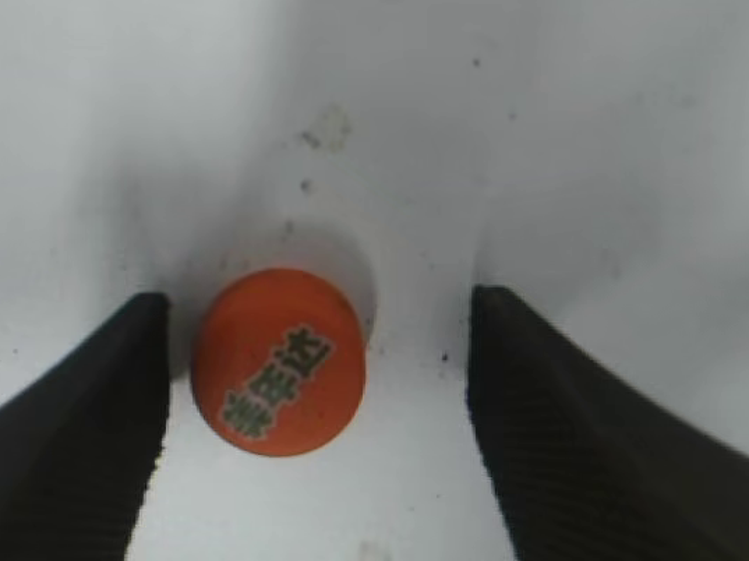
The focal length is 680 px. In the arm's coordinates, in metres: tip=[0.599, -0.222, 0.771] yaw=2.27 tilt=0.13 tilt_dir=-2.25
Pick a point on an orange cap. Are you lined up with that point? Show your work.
Orange cap: at (279, 360)
Where the gripper would land: (321, 344)
Offset right in the image ≈ -0.006 m
Offset up in the image ≈ 0.007 m (measured parallel to the ground, though from here the point appears below the landing spot)
Image right, in the arm's axes = (cos(yaw), sin(yaw)) = (cos(2.27), sin(2.27)) = (-0.644, 0.765)
Image up, in the arm's axes = (-sin(yaw), cos(yaw)) = (-0.765, -0.644)
Move = offset right × image right + offset up × image up = -0.006 × (-0.644, 0.765) + 0.007 × (-0.765, -0.644) = (-0.001, -0.009) m
New position = tip + move = (0.599, -0.222) + (-0.001, -0.009) = (0.598, -0.231) m
Distance to move = √((-0.001)² + (-0.009)²) = 0.009 m
Lined up (within 0.02 m)? 0.009 < 0.02, so yes
